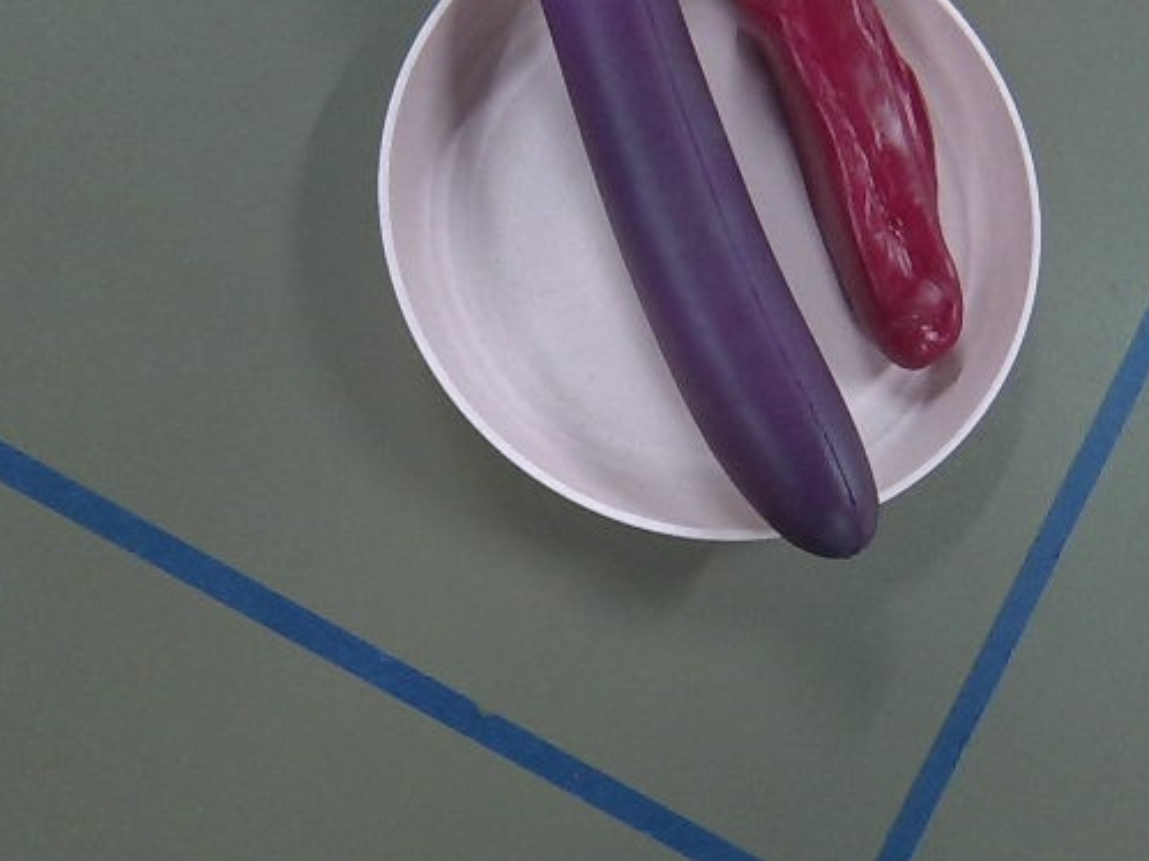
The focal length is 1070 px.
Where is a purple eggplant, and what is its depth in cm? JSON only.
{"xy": [742, 353], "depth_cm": 28.4}
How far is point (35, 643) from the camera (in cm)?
30.1
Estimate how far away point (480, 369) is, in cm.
31.3
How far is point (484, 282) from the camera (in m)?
0.321
